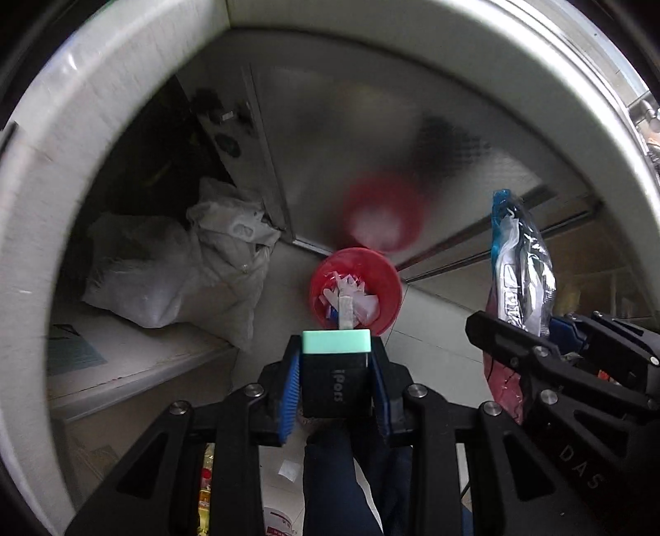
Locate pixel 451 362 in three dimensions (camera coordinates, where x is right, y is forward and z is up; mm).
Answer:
(408, 767, -289)

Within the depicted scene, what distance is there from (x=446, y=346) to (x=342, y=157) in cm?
72.8

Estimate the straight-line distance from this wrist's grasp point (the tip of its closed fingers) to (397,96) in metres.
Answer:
0.180

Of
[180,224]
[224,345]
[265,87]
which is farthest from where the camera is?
[224,345]

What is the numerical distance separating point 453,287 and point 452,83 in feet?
1.934

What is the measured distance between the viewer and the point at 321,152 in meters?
0.268

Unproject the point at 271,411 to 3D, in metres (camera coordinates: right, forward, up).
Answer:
(-0.019, 0.067, -0.041)

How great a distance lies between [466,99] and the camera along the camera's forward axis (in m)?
0.121

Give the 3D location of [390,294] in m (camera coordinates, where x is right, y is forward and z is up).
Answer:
(0.141, 0.615, -0.039)

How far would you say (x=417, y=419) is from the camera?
2.46 inches

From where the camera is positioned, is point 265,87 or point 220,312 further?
point 220,312

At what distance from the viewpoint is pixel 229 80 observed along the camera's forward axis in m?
0.161

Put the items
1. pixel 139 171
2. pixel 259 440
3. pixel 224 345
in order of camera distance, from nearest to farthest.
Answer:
pixel 259 440 < pixel 139 171 < pixel 224 345

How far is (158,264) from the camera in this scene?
1.076 feet

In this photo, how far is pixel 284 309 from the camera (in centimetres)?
73.7

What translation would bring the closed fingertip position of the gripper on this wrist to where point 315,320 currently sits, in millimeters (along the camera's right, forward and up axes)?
(-55, 612, -91)

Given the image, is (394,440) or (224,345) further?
(224,345)

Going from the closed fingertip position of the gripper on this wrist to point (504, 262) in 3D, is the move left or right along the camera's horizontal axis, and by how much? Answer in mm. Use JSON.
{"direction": "right", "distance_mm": 94}

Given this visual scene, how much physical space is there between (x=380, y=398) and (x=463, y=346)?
847 mm

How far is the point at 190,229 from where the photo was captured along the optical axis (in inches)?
16.85

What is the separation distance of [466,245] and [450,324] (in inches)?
19.86

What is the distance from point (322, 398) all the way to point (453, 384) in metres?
0.861

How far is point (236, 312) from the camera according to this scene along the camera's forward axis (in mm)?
595

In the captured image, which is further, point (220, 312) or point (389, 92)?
point (220, 312)

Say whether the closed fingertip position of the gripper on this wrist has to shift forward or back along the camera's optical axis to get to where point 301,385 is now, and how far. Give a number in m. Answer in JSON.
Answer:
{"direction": "back", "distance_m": 0.033}

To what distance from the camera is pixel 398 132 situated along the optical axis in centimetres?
19.2

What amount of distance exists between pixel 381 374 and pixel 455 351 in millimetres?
825
